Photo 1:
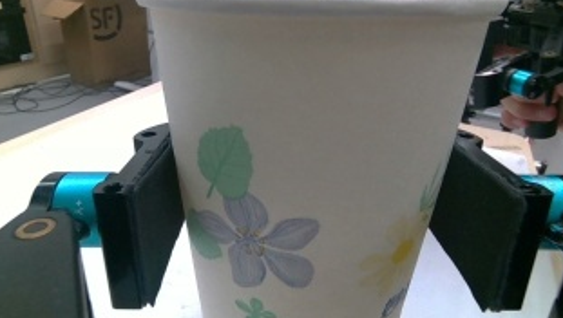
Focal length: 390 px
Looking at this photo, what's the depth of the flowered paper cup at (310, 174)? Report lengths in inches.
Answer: The camera is 2.7 inches from the flowered paper cup at (310, 174).
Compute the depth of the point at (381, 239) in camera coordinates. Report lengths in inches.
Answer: Somewhere near 3.1 inches.
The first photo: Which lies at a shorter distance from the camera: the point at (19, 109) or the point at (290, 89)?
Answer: The point at (290, 89) is closer to the camera.
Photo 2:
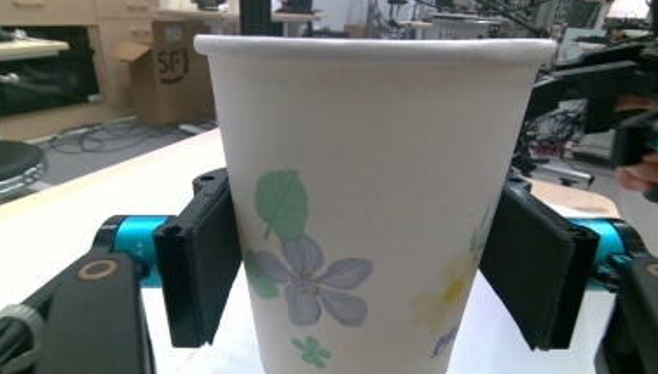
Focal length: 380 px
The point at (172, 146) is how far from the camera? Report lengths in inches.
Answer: That's 21.4 inches.
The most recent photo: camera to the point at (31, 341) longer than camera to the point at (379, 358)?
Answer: Nope.
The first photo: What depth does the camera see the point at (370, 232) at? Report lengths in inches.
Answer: Its depth is about 3.0 inches.
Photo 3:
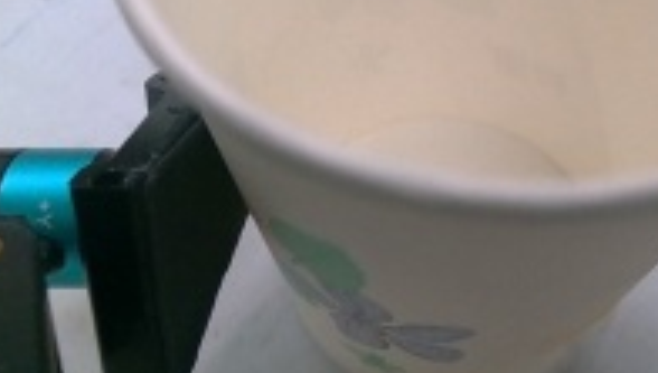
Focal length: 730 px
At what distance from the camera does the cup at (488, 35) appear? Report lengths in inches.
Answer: I'd say 4.1 inches.
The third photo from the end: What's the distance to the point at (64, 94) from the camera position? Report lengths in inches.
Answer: Roughly 90.0 inches.
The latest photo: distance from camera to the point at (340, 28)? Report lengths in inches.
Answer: Close to 3.9 inches.
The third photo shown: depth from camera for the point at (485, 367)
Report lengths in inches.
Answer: 3.2 inches or so.
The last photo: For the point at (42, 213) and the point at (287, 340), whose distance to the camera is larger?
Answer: The point at (287, 340) lies farther out.
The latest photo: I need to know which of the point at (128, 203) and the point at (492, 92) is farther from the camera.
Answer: The farther one is the point at (492, 92).
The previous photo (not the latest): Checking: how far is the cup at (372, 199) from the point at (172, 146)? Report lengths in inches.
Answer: About 21.1 inches.
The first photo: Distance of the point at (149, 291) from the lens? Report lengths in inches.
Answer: It's about 3.1 inches away.
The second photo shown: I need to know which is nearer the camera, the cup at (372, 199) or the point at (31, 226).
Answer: That would be the cup at (372, 199).
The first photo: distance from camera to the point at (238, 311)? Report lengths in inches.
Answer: Estimated at 3.5 inches.
